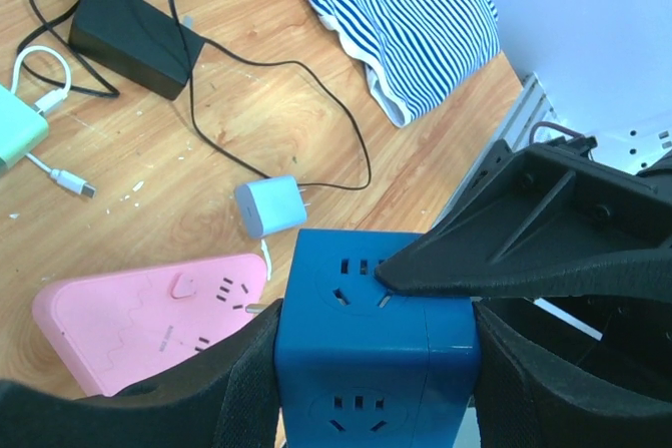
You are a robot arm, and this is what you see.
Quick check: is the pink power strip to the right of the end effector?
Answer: no
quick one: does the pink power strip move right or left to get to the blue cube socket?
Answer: right
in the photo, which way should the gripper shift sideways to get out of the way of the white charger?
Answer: right
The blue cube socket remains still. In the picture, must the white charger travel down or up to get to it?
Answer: down
